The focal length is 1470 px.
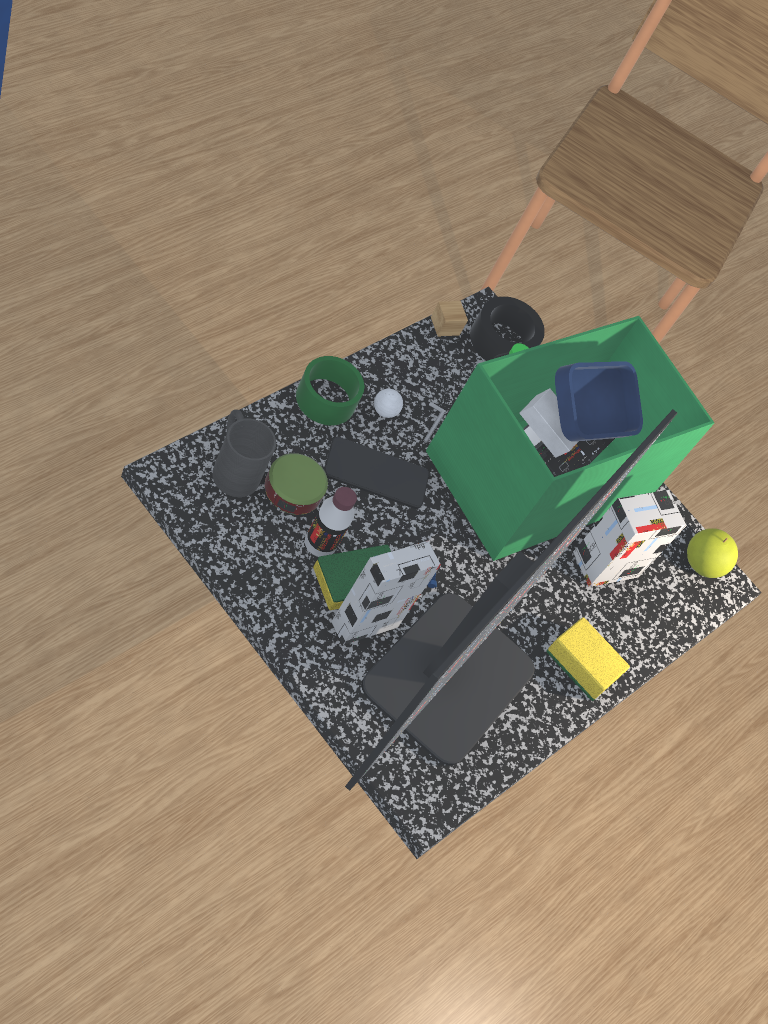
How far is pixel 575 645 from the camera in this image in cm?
204.9

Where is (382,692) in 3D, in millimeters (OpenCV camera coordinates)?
(-2, 239, 1953)

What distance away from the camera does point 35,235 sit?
3206 millimetres

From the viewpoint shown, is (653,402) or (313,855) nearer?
(653,402)

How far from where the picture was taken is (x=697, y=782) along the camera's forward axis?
299.8 centimetres

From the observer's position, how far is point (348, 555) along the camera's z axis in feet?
6.644

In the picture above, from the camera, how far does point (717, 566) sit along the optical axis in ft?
7.182

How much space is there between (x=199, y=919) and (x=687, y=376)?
181.7 cm

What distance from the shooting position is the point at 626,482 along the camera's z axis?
7.000 feet

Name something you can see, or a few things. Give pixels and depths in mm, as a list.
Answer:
- box [547, 422]: 2072 mm

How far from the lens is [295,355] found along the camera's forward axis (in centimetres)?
325.5

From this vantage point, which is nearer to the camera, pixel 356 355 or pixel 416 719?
pixel 416 719

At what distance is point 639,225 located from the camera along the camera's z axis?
312.7 cm

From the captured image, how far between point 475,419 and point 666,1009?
1297 mm

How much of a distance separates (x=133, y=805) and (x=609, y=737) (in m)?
0.979

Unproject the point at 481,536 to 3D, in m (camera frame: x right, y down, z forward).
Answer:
(0.142, 0.036, 2.140)

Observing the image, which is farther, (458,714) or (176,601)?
(176,601)

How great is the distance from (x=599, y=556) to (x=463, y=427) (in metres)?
0.271
